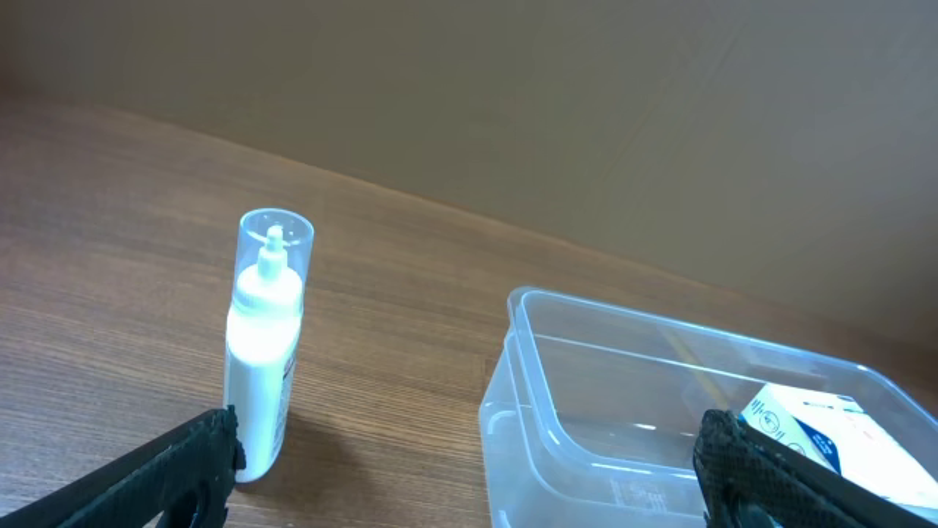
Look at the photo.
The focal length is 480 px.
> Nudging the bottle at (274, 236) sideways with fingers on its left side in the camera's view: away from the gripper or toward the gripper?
toward the gripper
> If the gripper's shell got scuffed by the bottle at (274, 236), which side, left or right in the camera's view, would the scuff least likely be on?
right
